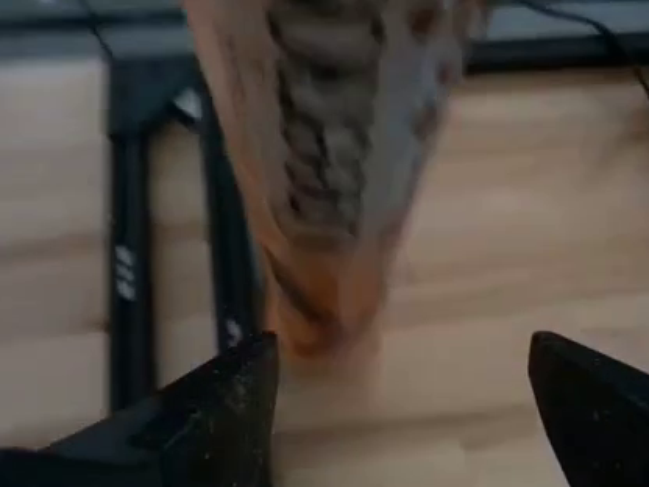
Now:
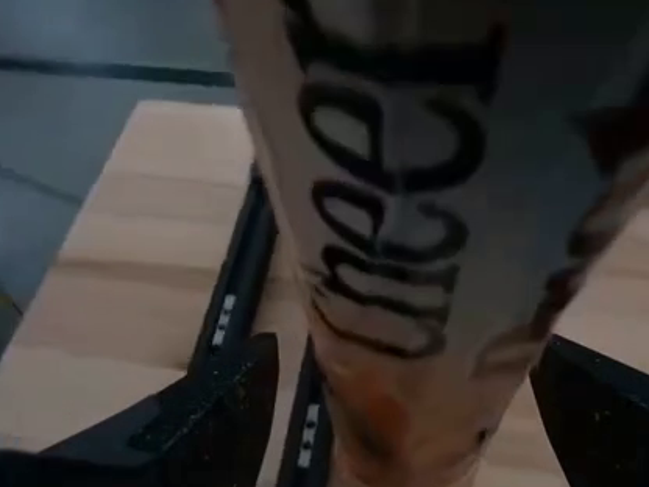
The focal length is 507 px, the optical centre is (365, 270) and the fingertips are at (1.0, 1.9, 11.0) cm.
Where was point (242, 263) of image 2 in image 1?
[123, 216]
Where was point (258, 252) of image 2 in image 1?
[137, 201]
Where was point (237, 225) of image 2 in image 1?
[106, 182]
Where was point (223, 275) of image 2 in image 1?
[107, 232]
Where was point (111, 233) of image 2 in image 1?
out of view
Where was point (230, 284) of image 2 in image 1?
[118, 238]
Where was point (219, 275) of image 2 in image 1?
[102, 233]
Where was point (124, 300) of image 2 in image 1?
[9, 282]
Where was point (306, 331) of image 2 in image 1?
[211, 258]
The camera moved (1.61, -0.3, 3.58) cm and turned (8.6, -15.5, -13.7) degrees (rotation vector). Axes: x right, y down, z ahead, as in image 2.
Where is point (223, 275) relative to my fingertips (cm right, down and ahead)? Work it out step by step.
In image 1: (107, 232)
Lens distortion: small
Corrected for the turn = (107, 232) rotated by (-8.6, 15.5, 13.7) degrees = (268, 269)
Shift in x = 268 − 223 = 45 px
Pixels from centre = 268 − 365 = -97 px
Depth = (focal length × move right − pixels from centre × move ahead) ÷ shift = (507 × 1.61 − (-97) × 3.58) ÷ 45 = (816.27 − (-347.26)) ÷ 45 = 1163.53 ÷ 45 = 25.9 cm
Right of the camera = (x − centre x) × depth ÷ focal length = (223 − 365) × 25.9 ÷ 507 = -7.3 cm
Down from the camera = (y − centre y) × depth ÷ focal length = (275 − 270) × 25.9 ÷ 507 = 0.3 cm
Offset = (right, down, depth) − fingertips = (-7.3, 0.3, 25.9) − (1.0, 1.9, 11.0) = (-8.3, -1.6, 14.9) cm
Is that point where the fingertips would close? no
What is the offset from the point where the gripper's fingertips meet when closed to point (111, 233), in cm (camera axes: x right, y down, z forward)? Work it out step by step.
In image 1: out of view, so can't triangulate
Depth ≈ 29.4 cm
Right of the camera = (x − centre x) × depth ÷ focal length = (111 − 365) × 29.4 ÷ 507 = -14.7 cm
Down from the camera = (y − centre y) × depth ÷ focal length = (233 − 270) × 29.4 ÷ 507 = -2.1 cm
Offset = (right, down, depth) − fingertips = (-14.7, -2.1, 29.4) − (1.0, 1.9, 11.0) = (-15.7, -4.0, 18.4) cm
Is that point where the fingertips would close? no
